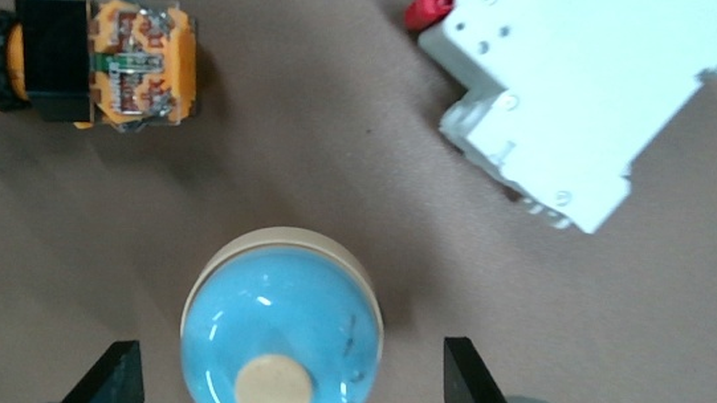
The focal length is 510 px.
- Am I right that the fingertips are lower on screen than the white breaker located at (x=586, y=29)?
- Yes
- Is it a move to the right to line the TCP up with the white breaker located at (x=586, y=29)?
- Yes
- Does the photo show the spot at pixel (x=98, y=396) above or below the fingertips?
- Below
